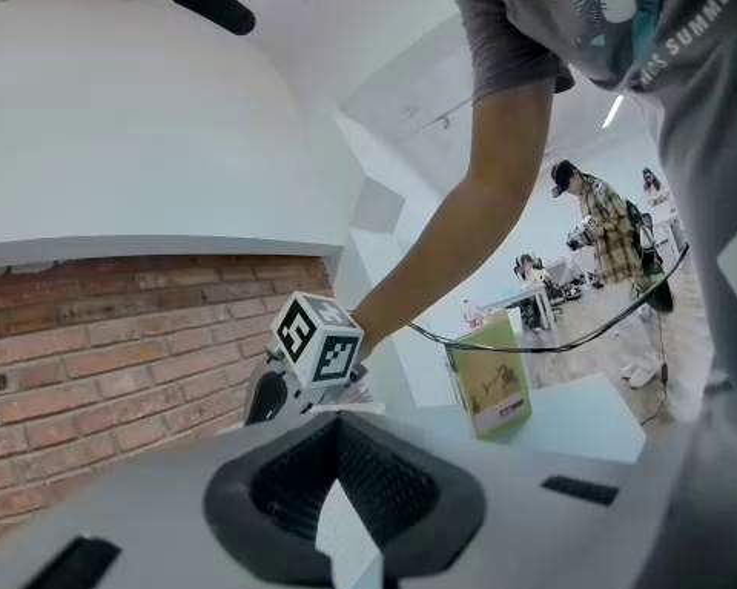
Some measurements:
Depth of the spot at pixel (x=370, y=206) from the viewer? Roughly is fine.
93 cm

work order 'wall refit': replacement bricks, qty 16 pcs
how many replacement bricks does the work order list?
the work order lists 16 pcs of replacement bricks.

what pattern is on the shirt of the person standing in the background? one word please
plaid

Identify whichever of the spot at pixel (x=297, y=192) and the spot at pixel (x=244, y=315) lies farther from the camera.
the spot at pixel (x=297, y=192)

what's the real distance the spot at pixel (x=504, y=431) to the green box at (x=498, y=381)
Roughly is fine.
12 cm

Say the depth of the green box at (x=498, y=381). Roughly is fine.
45 cm

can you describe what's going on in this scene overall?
someone in a grey t-shirt is reaching across the view, holding a device with a marker cube on it near a brick wall. behind them is a bright room with white walls, where a few other people are around, including one standing in a plaid shirt and a dark cap.

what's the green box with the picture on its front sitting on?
a pale tabletop

